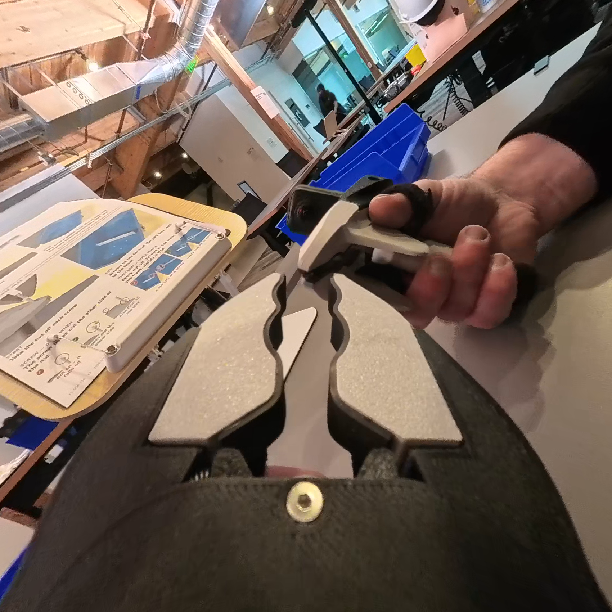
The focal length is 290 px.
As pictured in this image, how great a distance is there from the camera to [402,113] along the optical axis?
0.56 m

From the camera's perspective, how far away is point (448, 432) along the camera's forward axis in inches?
2.52

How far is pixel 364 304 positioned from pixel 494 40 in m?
2.29

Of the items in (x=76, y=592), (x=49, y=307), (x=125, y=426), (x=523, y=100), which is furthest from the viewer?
(x=523, y=100)

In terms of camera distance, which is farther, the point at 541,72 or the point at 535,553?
the point at 541,72

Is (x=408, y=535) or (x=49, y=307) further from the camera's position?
(x=49, y=307)

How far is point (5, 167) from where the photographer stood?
299.4 centimetres

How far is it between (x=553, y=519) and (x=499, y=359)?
0.17 meters

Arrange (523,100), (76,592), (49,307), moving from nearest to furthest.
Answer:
1. (76,592)
2. (49,307)
3. (523,100)

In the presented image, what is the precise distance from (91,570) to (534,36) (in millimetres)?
2132

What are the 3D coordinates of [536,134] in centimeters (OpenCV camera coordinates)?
(16.9, -12.5, 20.8)

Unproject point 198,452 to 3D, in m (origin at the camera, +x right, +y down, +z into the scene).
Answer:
(-0.022, 0.031, 0.062)

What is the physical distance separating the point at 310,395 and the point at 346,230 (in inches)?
8.50

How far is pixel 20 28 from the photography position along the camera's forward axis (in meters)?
2.50

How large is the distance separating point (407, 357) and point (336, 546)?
51mm

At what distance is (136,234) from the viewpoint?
43.0 cm

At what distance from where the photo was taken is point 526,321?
0.20 metres

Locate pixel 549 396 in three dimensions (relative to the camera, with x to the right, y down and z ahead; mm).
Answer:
(137, 50, 162)

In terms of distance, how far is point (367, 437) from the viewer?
0.220ft

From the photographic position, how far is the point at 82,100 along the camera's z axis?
2.88 m

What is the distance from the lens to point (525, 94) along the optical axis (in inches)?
17.14

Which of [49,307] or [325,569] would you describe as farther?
[49,307]
